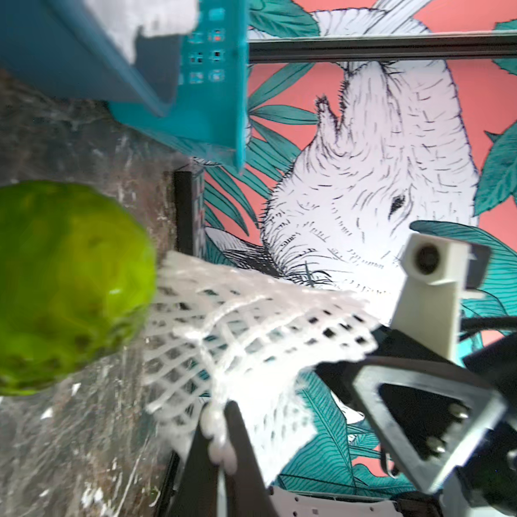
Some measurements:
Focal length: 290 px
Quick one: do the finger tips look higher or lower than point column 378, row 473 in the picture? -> In the picture, the finger tips appear higher than point column 378, row 473.
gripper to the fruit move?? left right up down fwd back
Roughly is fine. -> To get to the fruit: 5 cm left, 4 cm up and 0 cm forward.
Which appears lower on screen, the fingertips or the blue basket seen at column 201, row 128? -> The fingertips are lower in the image.
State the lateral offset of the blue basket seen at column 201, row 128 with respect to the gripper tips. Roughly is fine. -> From here, 1 cm left.
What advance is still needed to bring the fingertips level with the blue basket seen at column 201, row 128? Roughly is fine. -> Roughly 15 cm.
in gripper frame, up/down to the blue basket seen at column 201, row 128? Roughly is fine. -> Shift 7 cm up to line up.
